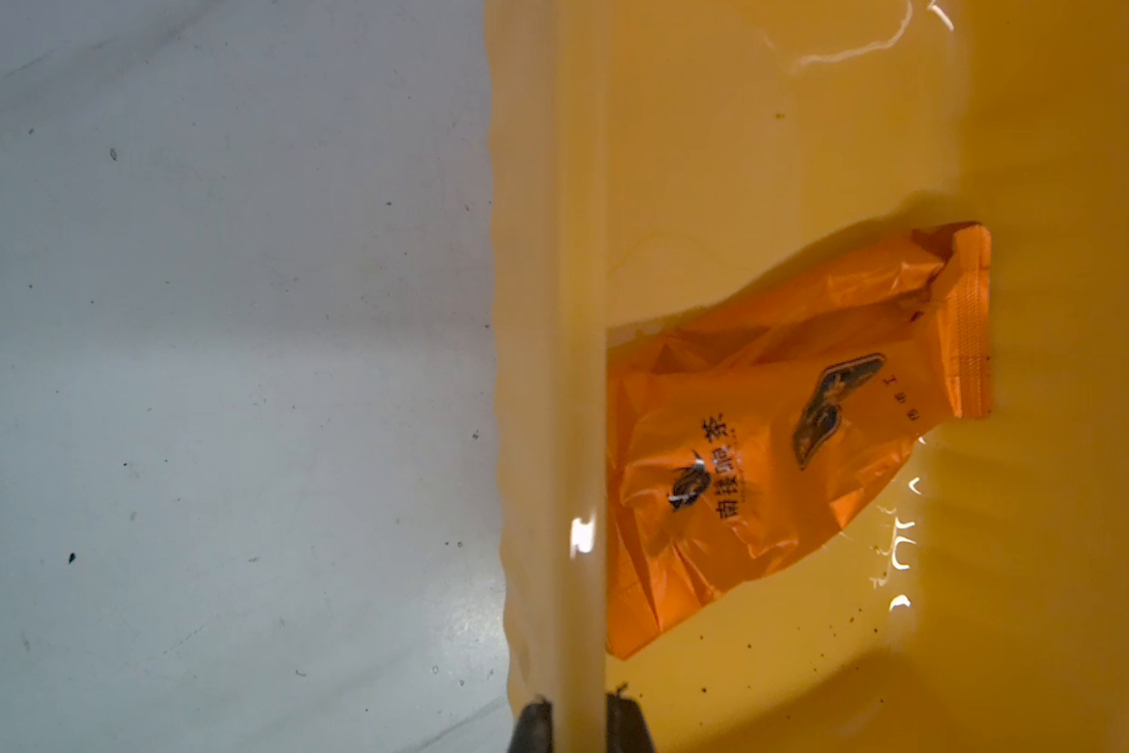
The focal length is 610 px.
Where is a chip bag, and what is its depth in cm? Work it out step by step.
Pixel: (778, 404)
Endpoints: (721, 304), (846, 524)
Size in the image = √((846 - 721)² + (524 - 304)²) = 253 px
Real size ≈ 7.4 cm
Depth = focal length · real size / size in the image = 610 · 7.4 / 253 = 17.8 cm
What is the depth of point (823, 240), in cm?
19.7
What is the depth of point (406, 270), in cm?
19.8
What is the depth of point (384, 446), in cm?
20.4
